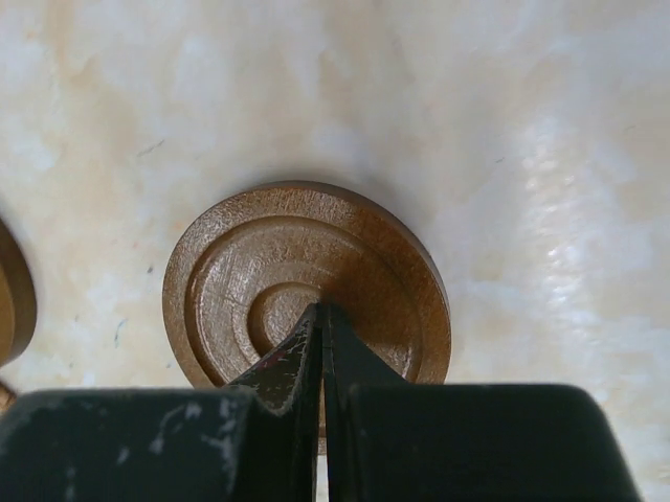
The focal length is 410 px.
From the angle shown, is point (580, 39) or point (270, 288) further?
point (270, 288)

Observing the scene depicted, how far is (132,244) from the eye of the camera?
6.57 inches

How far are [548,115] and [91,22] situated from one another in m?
0.15

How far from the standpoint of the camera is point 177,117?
145 mm

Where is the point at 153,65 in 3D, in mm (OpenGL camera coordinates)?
(-63, 66, -141)

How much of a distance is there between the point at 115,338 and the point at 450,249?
15.2 cm

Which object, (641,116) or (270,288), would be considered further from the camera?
(270,288)

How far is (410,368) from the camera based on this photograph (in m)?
0.15

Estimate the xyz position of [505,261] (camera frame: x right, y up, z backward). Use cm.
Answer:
(5.6, -0.2, -13.5)

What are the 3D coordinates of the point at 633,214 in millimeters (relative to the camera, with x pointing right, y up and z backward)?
(90, 12, -122)

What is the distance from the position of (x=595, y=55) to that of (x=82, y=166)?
18.0 centimetres

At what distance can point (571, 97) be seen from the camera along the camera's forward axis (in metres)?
0.12

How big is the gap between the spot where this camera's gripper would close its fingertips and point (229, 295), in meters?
0.04

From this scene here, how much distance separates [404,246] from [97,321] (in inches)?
5.68

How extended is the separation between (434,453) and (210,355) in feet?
0.47

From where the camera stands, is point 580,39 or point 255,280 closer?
point 580,39

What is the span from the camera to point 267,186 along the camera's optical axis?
0.14m

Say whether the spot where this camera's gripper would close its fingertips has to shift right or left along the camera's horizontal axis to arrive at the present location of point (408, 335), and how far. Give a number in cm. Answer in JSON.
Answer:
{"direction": "right", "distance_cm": 2.9}

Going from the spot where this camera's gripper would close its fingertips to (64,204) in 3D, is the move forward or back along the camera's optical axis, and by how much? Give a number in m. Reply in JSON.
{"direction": "forward", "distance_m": 0.019}

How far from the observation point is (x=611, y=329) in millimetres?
135

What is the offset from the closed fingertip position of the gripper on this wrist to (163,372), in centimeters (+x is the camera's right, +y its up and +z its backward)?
(-7.4, -3.4, -3.7)

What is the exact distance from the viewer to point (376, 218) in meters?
0.13

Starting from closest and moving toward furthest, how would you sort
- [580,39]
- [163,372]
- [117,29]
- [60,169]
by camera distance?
1. [580,39]
2. [117,29]
3. [60,169]
4. [163,372]

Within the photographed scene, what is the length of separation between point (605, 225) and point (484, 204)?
3.7cm

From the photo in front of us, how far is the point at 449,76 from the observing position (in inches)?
4.79

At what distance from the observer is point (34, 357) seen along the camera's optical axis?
0.20 meters

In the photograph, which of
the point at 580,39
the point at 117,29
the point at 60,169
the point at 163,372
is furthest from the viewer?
the point at 163,372
